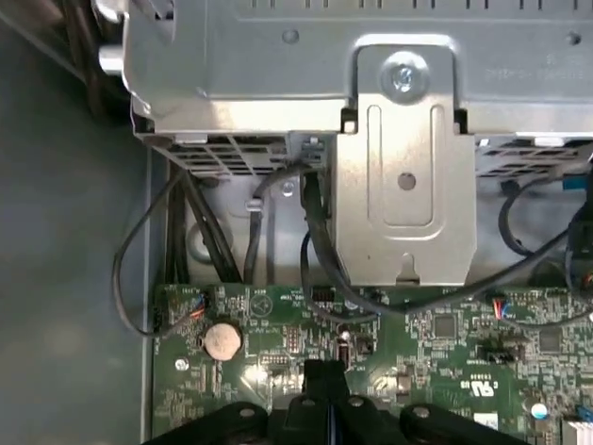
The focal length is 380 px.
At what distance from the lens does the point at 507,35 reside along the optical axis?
131 mm

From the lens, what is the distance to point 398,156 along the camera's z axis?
12.9cm

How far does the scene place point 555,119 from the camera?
13.2 cm

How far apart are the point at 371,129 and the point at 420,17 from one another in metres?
0.04

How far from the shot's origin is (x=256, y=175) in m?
0.22

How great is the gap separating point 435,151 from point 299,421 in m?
0.10

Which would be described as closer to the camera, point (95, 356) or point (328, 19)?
point (328, 19)

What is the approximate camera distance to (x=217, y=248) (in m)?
0.22

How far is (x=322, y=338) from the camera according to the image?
8.11 inches

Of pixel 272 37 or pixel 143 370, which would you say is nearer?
pixel 272 37

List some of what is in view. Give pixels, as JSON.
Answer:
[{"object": "limp black rubbery cables", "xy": [317, 241]}]

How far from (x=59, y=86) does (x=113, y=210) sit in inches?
2.30

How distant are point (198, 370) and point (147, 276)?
5.9 cm

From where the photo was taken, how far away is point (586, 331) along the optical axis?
205mm

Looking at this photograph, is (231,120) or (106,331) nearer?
(231,120)

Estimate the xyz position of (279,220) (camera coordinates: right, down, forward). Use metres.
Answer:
(-0.010, -0.001, 0.224)

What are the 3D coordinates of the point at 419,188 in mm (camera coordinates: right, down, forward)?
(42, -12, 128)

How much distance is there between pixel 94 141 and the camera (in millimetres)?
152
